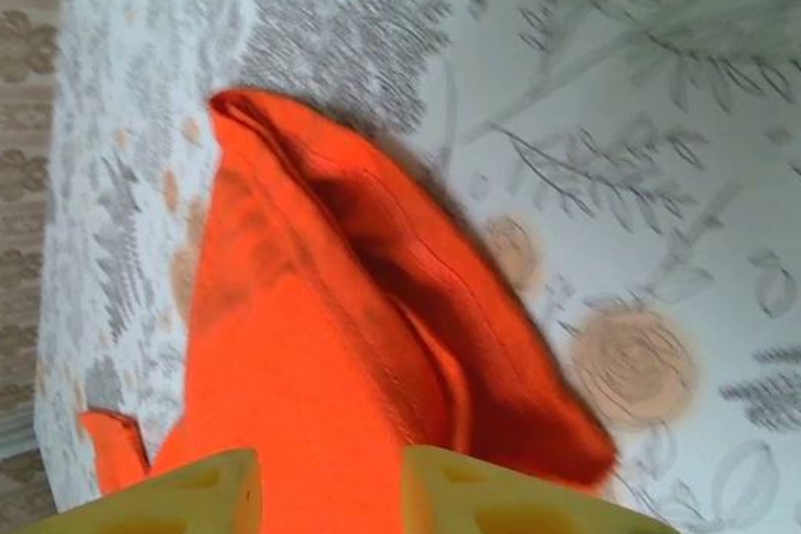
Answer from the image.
The left-right offset of the orange cloth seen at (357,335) with respect to the end effector is 0.9 cm to the right.
The axial distance from the jaws to the orange cloth is 7.7 cm.
